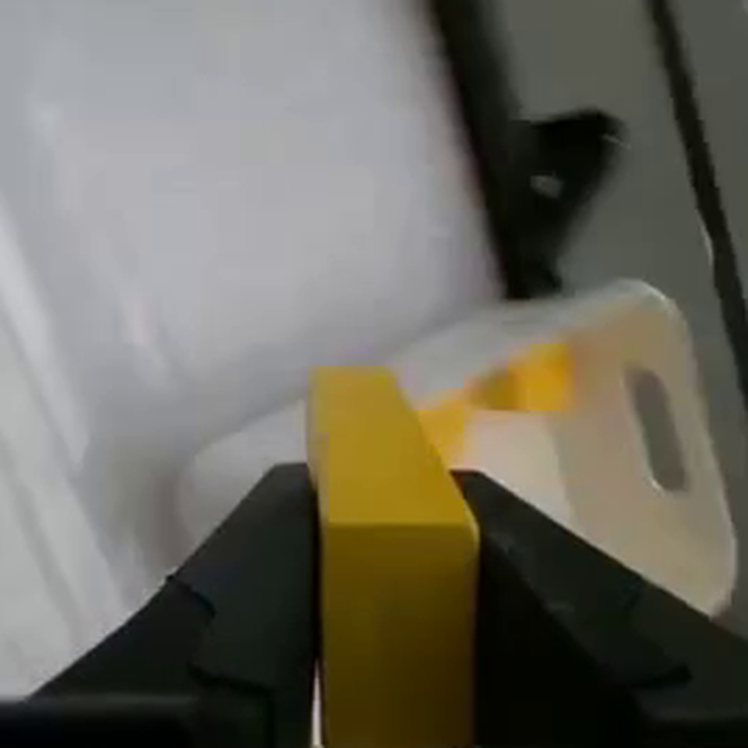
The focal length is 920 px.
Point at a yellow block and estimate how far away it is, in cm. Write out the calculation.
Location: (400, 526)
Opposite edges: (323, 564), (477, 558)
Size in pixels = √((477 − 323)² + (564 − 558)²) = 154 px
Real size ≈ 1.4 cm
Depth = focal length × real size / size in pixels = 920 × 1.4 / 154 = 8.4 cm
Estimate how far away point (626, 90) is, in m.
1.581
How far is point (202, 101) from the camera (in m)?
0.338
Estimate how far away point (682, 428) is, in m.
0.360
